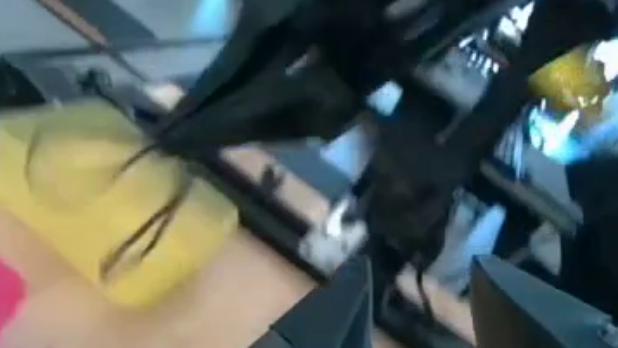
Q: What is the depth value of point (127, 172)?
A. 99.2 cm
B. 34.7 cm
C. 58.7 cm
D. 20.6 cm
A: C.
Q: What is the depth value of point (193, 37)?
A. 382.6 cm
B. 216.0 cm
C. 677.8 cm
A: A.
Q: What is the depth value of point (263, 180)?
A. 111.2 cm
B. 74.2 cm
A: B.
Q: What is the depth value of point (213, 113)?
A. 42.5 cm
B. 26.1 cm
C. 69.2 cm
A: B.
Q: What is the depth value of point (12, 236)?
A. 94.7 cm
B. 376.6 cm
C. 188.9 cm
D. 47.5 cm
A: D.
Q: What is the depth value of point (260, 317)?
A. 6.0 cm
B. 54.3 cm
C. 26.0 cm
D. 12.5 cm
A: B.
